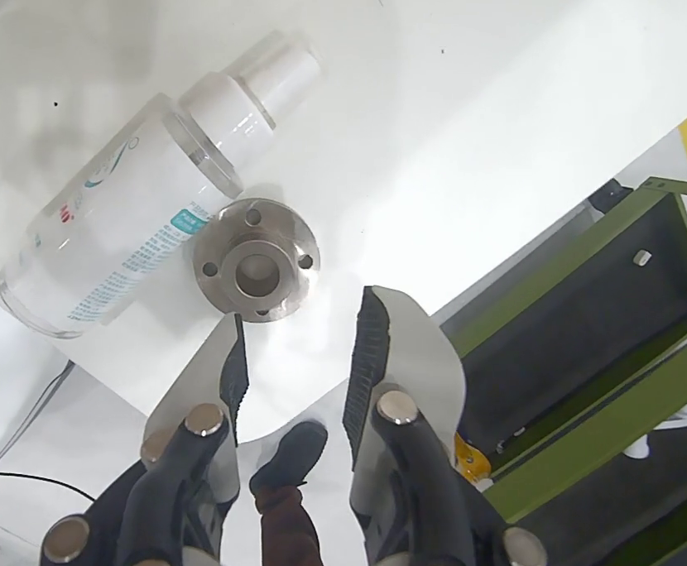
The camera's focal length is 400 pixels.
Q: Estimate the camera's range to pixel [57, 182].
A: Roughly 15.6cm
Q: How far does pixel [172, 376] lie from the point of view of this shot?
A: Roughly 19.5cm
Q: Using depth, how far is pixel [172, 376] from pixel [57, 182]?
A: Roughly 10.3cm
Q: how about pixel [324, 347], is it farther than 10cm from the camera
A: Yep
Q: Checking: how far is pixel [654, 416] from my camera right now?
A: Roughly 50.4cm
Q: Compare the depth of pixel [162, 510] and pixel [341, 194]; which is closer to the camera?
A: Pixel [162, 510]
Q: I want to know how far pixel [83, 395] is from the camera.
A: Roughly 78.7cm
